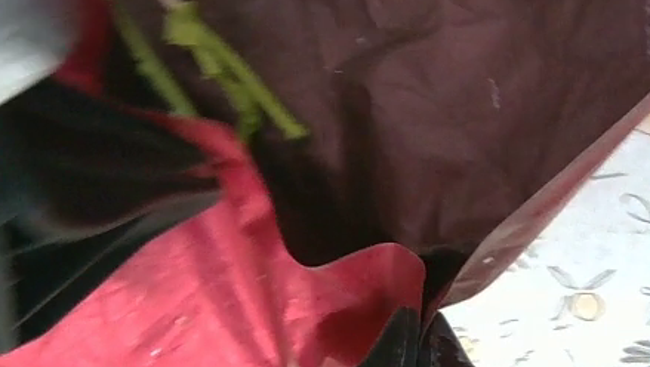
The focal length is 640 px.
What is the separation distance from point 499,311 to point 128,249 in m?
0.12

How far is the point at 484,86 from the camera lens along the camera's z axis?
193 mm

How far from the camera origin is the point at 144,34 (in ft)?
0.80

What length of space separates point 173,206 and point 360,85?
0.231 feet

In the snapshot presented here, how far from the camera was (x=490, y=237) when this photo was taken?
196mm

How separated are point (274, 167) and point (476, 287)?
8.1 centimetres

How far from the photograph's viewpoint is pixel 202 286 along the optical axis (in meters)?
0.24

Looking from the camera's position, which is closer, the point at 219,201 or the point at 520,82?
the point at 520,82

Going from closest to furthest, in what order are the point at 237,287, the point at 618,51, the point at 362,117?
the point at 618,51
the point at 362,117
the point at 237,287

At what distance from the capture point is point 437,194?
204 millimetres

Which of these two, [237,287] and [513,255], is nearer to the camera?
[513,255]

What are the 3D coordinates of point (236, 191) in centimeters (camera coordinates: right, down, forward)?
(-3.0, 0.3, 23.2)

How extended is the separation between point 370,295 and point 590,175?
0.268ft

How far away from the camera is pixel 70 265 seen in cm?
19.3

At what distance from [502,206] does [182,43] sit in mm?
125

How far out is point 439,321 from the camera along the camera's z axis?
0.436 ft

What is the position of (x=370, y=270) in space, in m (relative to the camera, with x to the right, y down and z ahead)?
(0.016, 0.029, 0.214)

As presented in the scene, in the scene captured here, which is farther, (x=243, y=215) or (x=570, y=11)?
(x=243, y=215)

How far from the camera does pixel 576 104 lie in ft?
0.59

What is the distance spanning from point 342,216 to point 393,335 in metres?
0.10

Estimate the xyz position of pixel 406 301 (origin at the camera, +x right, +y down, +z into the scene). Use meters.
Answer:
(0.027, 0.038, 0.206)

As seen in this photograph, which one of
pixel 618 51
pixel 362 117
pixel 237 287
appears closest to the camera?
pixel 618 51

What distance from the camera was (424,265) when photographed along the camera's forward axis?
0.671 ft
